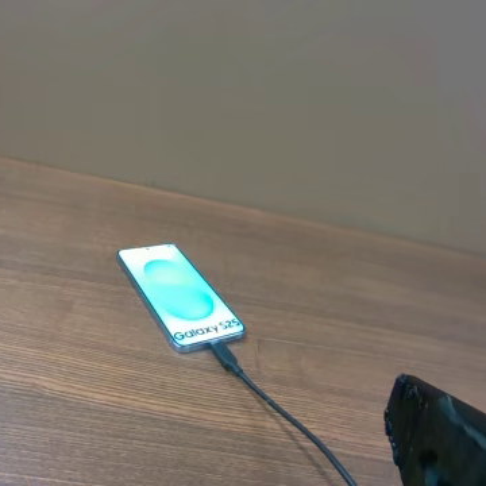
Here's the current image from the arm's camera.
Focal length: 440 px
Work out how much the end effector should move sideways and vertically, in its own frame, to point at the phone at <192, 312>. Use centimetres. Move the gripper 1.2 cm right and 15.4 cm down.
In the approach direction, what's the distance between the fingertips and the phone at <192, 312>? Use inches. 10.0 in or so.
